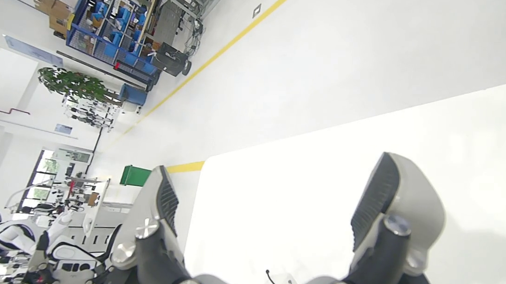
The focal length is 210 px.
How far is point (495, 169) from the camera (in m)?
0.201
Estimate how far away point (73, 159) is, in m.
5.550
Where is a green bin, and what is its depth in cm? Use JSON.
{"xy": [134, 175], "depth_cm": 243.0}
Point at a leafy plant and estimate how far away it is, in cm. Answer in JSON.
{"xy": [60, 80], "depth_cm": 419.9}
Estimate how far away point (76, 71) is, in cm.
428.7
